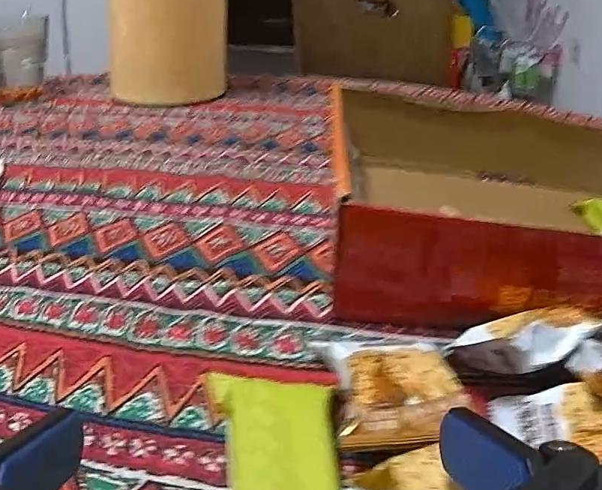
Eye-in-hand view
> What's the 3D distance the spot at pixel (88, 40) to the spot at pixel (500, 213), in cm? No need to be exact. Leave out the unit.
271
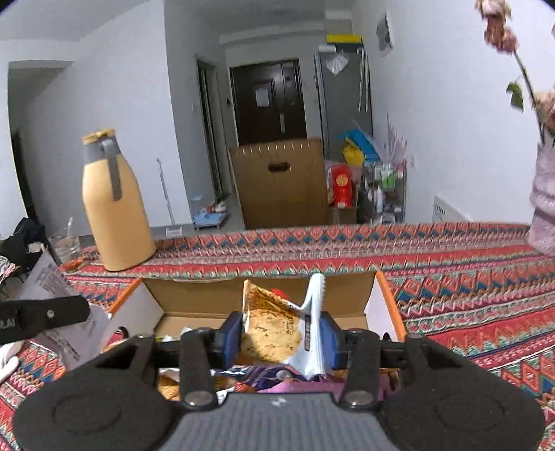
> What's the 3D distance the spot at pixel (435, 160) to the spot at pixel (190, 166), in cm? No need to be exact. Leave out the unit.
243
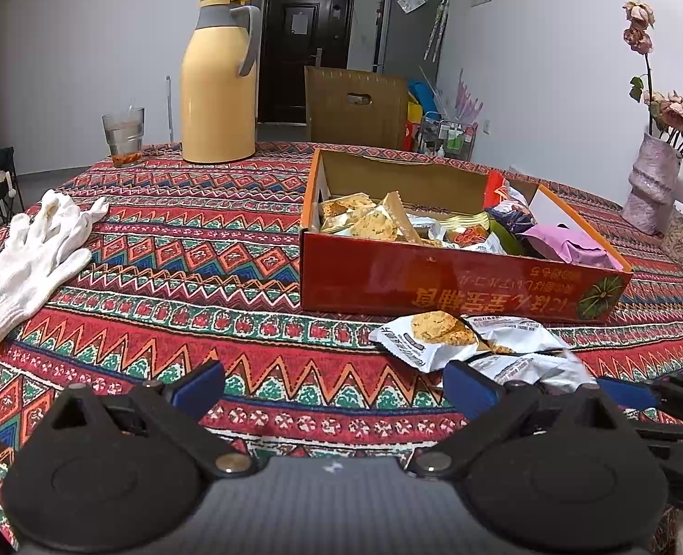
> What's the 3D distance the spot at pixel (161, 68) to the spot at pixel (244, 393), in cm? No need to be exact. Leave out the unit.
291
